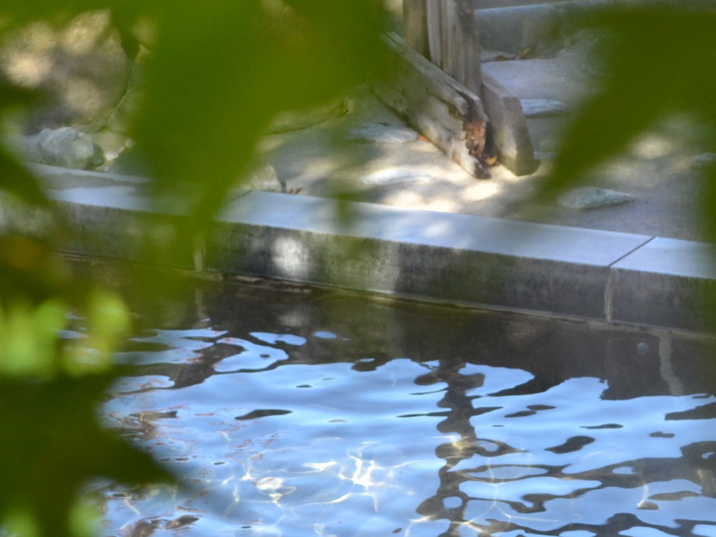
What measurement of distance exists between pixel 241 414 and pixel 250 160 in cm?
515

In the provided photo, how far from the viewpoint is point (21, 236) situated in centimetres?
97

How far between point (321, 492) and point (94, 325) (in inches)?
170

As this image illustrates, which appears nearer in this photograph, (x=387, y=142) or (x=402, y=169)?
(x=387, y=142)

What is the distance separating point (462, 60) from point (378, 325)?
120 centimetres

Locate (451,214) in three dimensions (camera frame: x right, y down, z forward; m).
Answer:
(0.26, -0.15, 4.92)

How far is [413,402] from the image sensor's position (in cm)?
572

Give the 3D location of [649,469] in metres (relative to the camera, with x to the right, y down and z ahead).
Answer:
(0.85, 0.59, 5.19)

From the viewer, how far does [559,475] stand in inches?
205

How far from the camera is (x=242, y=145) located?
57 cm

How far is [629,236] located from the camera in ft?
9.53

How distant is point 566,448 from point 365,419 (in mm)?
664

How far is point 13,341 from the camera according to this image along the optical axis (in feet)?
3.24

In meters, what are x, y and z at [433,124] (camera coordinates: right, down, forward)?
(0.12, -0.23, 2.94)

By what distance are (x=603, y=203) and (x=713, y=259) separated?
23 centimetres

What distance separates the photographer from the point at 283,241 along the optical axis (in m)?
2.01

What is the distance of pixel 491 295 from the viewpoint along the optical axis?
20.4 feet

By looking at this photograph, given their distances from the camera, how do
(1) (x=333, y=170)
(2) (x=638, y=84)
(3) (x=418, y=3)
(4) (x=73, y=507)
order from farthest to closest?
(3) (x=418, y=3) > (4) (x=73, y=507) > (1) (x=333, y=170) > (2) (x=638, y=84)

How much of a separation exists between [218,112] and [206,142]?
0.04 feet

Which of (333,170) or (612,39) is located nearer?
(612,39)

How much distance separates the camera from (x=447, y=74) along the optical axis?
13.9ft

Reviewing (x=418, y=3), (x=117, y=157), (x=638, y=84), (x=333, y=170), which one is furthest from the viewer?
(x=418, y=3)

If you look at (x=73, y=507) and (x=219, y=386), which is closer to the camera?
(x=73, y=507)
